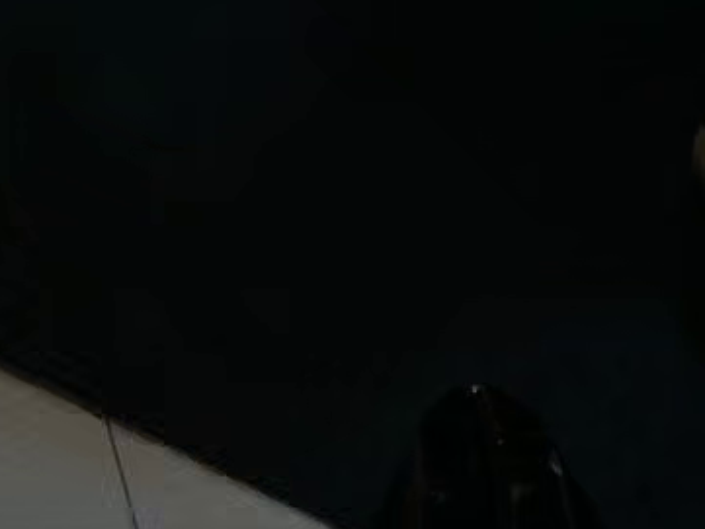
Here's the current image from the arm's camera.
shallower of the spot at pixel (163, 438) and the spot at pixel (573, 488) ... spot at pixel (573, 488)
the spot at pixel (114, 405) depth (mm) ... 511
greater camera distance (the spot at pixel (45, 338), the spot at pixel (473, 459)) ... spot at pixel (45, 338)
camera range to the spot at pixel (24, 293) (mm) ... 491
viewer distance to the spot at pixel (248, 475) (mm) ... 519
the spot at pixel (24, 293) / the spot at pixel (114, 405) distance (mm) ... 88
